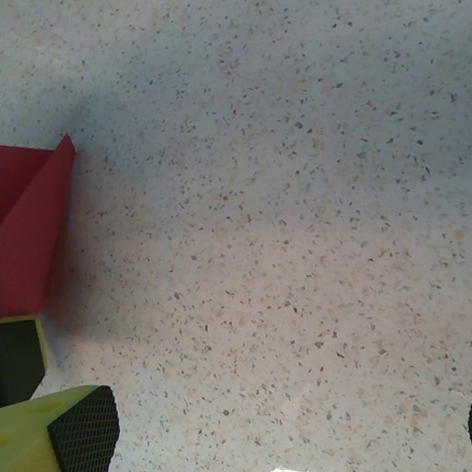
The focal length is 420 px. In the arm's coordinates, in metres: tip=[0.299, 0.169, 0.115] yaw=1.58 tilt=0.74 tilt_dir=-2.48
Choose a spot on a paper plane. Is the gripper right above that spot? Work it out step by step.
Paper plane: pixel (18, 237)
Going straight down, the gripper lands at: (409, 349)
Offset right in the image ≈ -0.229 m
Offset up in the image ≈ 0.064 m
Image right, in the arm's axes = (cos(yaw), sin(yaw)) = (cos(1.58), sin(1.58)) = (-0.009, 1.000)
Image up, in the arm's axes = (-sin(yaw), cos(yaw)) = (-1.000, -0.009)
Move = offset right · image right + offset up · image up = -0.229 · (-0.009, 1.000) + 0.064 · (-1.000, -0.009) = (-0.062, -0.230) m
Target = tip + move = (0.299, 0.169) + (-0.062, -0.230) = (0.237, -0.061) m
Length of the move = √((-0.062)² + (-0.230)²) = 0.238 m
Lined up (within 0.02 m)? 0.238 ≥ 0.02, so no
